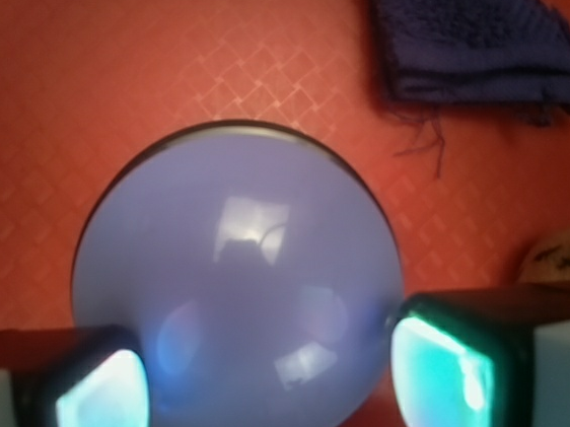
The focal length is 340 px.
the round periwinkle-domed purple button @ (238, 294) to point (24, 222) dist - 2.6 in.
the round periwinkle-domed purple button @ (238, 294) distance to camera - 2.5 in.
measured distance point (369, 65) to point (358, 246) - 2.5 in.
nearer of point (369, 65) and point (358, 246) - Point (358, 246).
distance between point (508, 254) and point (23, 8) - 6.6 in.
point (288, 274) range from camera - 2.6 in.
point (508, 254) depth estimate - 4.2 in.
